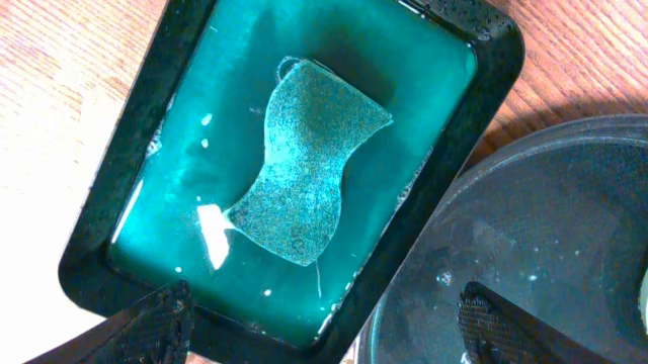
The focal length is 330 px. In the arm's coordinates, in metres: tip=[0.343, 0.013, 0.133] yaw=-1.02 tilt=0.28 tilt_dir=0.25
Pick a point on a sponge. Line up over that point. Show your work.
Sponge: at (304, 173)
Spot straight below the gripper: (309, 193)
Gap right in the picture ≈ -0.003 m
Gap up in the picture ≈ 0.014 m
Picture right, in the arm's axes = (cos(yaw), sin(yaw)) = (cos(-1.02), sin(-1.02)) = (0.523, -0.852)
Picture up, in the arm's axes = (-sin(yaw), cos(yaw)) = (0.852, 0.523)
Move = gap right × picture right + gap up × picture up = -0.003 × (0.523, -0.852) + 0.014 × (0.852, 0.523) = (0.010, 0.010) m
Target = tip + move = (0.343, 0.013) + (0.010, 0.010) = (0.353, 0.023) m
Distance to move = √(0.010² + 0.010²) = 0.014 m
Lined up to begin with (within 0.02 m)? 0.014 < 0.02, so yes
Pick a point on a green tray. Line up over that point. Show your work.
Green tray: at (132, 173)
Spot straight below the gripper: (309, 193)
Gap right in the picture ≈ -0.116 m
Gap up in the picture ≈ 0.015 m
Picture right, in the arm's axes = (cos(yaw), sin(yaw)) = (cos(-1.02), sin(-1.02)) = (0.523, -0.852)
Picture up, in the arm's axes = (-sin(yaw), cos(yaw)) = (0.852, 0.523)
Move = gap right × picture right + gap up × picture up = -0.116 × (0.523, -0.852) + 0.015 × (0.852, 0.523) = (-0.048, 0.107) m
Target = tip + move = (0.343, 0.013) + (-0.048, 0.107) = (0.295, 0.120) m
Distance to move = √((-0.048)² + 0.107²) = 0.117 m
Lined up to begin with (within 0.02 m)? 0.117 ≥ 0.02, so no
